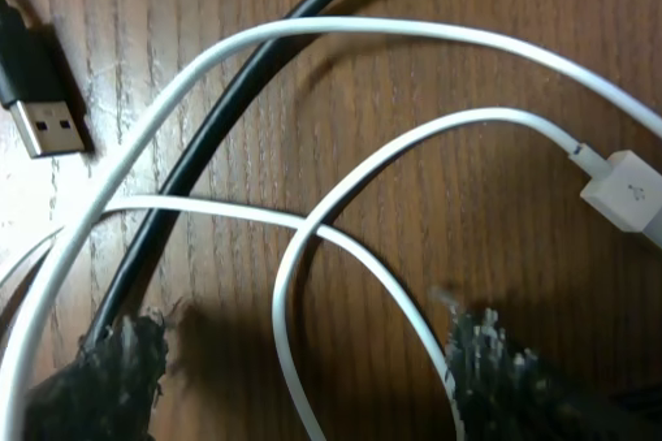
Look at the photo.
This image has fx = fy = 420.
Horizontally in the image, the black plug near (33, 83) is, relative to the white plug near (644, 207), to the left.
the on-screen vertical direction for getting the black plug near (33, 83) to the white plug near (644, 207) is down
